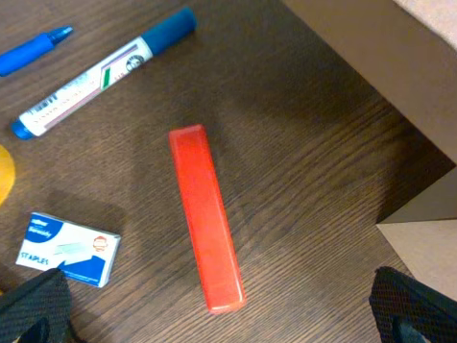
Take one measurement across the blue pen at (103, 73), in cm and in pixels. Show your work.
Actual size ≈ 1.4 cm
Edges: (97, 64), (111, 83)
Size in the image = sqrt((111 - 97)^2 + (83 - 64)^2) = 24 px
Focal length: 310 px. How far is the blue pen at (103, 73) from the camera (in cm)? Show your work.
Depth = focal length * actual size / size in the image = 310 * 1.4 / 24 = 18.1 cm
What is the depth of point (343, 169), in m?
0.207
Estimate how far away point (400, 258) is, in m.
0.199
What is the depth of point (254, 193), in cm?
20.3
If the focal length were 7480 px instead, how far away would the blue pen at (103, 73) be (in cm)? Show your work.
Depth = focal length * actual size / size in the image = 7480 * 1.4 / 24 = 436.3 cm
